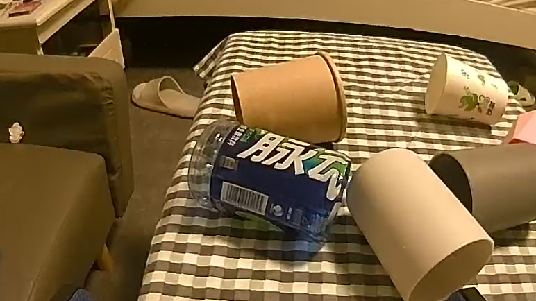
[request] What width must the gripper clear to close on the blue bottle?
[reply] 0.062 meters
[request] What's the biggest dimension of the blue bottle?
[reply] 0.112 meters.
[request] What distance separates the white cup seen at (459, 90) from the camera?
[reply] Estimated at 0.409 meters.
